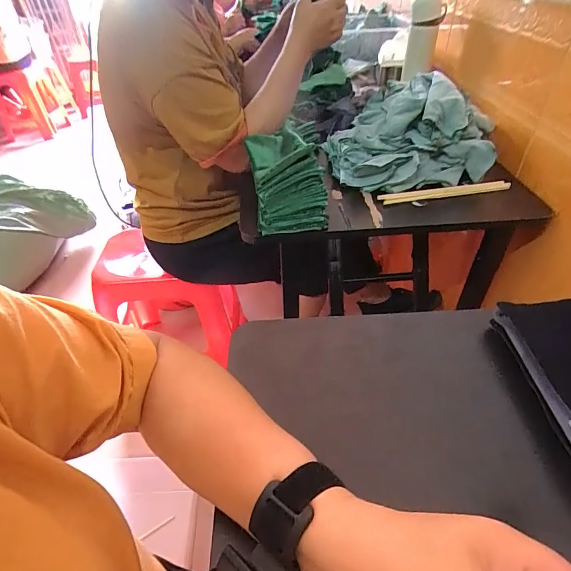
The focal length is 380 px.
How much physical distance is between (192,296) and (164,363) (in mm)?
672

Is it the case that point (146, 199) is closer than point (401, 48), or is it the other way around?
point (146, 199)

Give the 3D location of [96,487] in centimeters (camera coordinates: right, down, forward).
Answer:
(-12.9, 13.8, 25.7)

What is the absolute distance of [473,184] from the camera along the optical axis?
2.099ft

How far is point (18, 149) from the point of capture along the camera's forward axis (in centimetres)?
227.9

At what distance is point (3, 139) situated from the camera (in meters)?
2.284

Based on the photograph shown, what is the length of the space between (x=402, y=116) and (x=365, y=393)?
0.474 meters

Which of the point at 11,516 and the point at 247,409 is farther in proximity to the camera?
the point at 247,409

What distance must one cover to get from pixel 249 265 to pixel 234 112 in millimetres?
323

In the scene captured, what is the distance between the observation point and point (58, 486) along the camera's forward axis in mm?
230

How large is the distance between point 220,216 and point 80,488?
613 mm

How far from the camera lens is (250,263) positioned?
0.851 metres

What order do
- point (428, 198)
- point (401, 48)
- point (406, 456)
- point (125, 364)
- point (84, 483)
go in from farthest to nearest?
point (401, 48)
point (428, 198)
point (406, 456)
point (125, 364)
point (84, 483)

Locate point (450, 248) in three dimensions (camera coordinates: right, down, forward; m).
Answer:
(0.412, -0.093, 0.962)

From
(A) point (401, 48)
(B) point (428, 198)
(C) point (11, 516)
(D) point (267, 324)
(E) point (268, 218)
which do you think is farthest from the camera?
(A) point (401, 48)

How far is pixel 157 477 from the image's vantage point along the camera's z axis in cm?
96.8

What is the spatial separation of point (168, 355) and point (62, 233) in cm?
145.8

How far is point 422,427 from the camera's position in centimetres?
36.8

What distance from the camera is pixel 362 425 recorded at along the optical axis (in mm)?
372

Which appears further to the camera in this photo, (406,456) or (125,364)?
(406,456)

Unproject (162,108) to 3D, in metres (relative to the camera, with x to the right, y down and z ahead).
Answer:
(-0.195, -0.280, 0.612)

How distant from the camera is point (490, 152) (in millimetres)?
614

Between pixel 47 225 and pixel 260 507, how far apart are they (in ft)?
5.258
